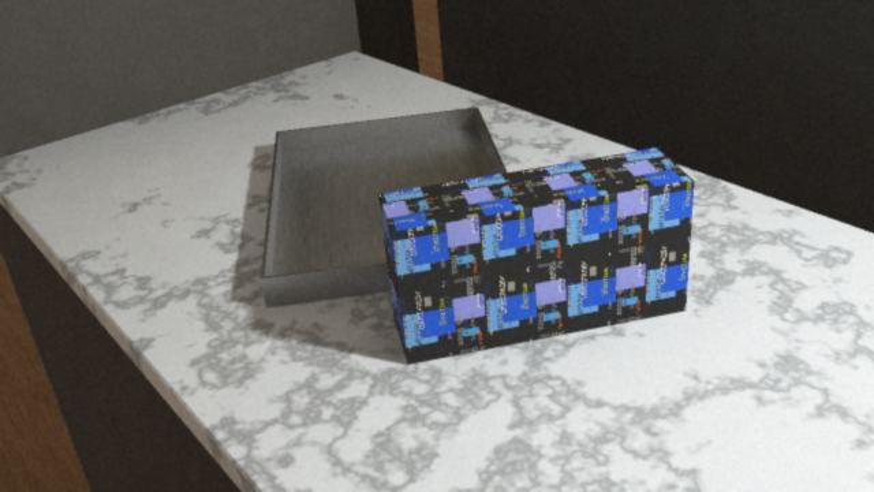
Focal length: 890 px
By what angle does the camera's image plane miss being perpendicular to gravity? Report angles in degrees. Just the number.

60

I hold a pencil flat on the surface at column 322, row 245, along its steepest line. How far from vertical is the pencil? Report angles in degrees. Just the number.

90

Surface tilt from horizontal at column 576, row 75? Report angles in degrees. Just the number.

90

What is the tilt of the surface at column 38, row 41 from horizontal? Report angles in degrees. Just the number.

90

